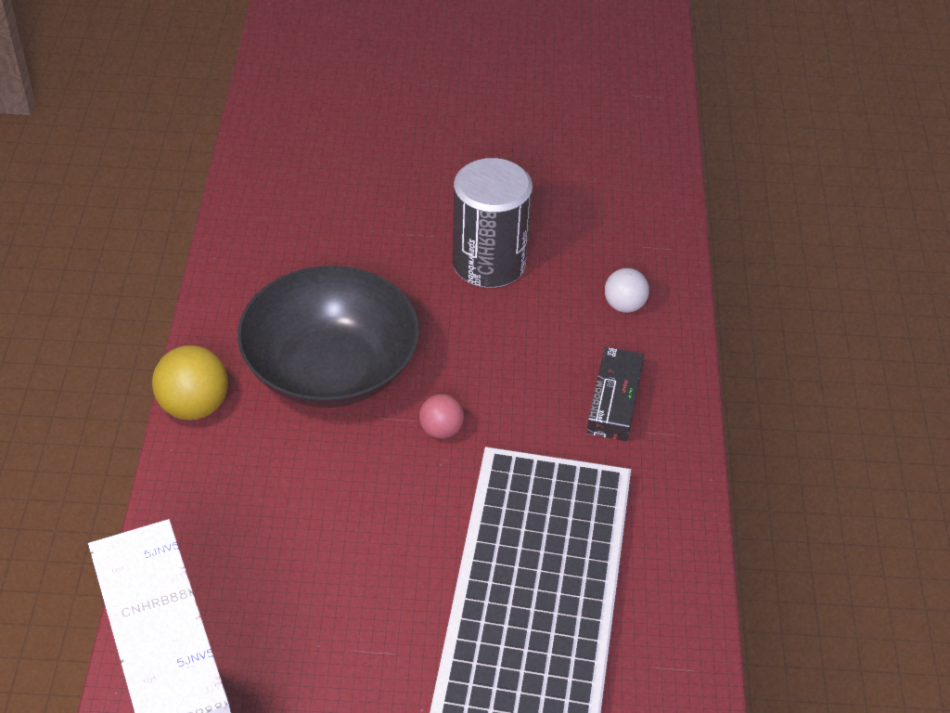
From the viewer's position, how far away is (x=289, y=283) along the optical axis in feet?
4.640

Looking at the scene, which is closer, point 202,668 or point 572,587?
point 202,668

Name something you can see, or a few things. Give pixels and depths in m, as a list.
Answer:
- ball (189, 382): 1.313 m
- box (615, 394): 1.366 m

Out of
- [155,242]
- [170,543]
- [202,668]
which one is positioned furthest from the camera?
[155,242]

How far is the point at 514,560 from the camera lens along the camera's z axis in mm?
1251

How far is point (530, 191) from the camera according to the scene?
1416mm

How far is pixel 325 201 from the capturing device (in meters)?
1.554

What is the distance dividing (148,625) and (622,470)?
1.580 ft

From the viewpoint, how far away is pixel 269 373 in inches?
54.18

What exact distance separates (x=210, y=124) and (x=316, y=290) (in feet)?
4.050

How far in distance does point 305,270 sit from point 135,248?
103.5cm

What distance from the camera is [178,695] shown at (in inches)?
37.74

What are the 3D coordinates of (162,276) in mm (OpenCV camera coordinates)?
(-485, -125, 2337)

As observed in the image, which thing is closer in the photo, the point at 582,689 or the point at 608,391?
the point at 582,689

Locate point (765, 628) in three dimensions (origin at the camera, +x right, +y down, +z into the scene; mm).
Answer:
(377, 353, 1952)

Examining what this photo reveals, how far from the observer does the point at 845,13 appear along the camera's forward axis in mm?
2839

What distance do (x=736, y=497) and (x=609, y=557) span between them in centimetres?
86.7

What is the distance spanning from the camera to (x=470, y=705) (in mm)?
1164
